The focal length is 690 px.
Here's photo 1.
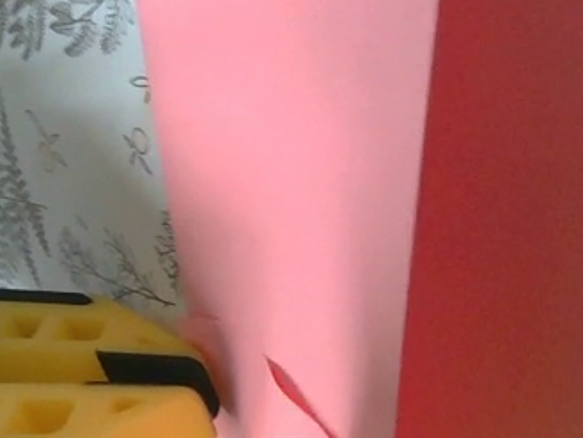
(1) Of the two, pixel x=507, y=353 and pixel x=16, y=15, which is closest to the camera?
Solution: pixel x=507, y=353
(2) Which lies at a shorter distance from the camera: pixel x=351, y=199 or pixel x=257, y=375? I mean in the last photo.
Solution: pixel x=351, y=199
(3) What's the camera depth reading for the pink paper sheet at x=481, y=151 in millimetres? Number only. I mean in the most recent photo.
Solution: 72
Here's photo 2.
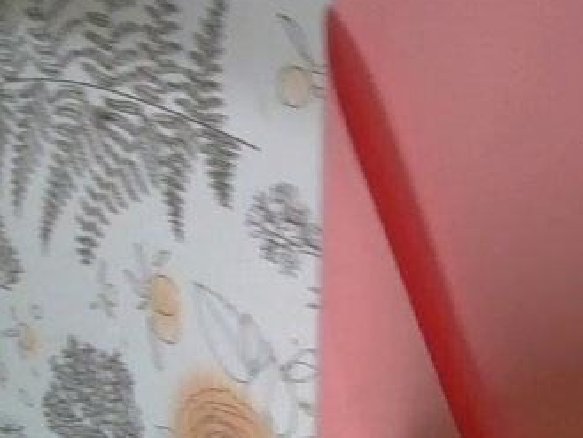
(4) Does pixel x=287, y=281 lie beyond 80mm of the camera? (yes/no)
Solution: Yes.
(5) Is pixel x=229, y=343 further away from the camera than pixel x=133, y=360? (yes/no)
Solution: No.
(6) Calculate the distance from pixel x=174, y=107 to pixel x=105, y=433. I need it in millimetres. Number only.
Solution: 101
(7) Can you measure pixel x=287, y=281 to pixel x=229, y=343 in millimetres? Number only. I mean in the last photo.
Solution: 26
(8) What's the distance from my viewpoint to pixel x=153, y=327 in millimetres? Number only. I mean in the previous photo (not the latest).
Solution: 152
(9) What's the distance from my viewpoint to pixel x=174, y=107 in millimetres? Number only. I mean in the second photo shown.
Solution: 162
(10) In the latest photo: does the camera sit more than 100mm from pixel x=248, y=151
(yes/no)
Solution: Yes.
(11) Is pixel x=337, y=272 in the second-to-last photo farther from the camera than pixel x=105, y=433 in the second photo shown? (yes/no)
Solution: No.
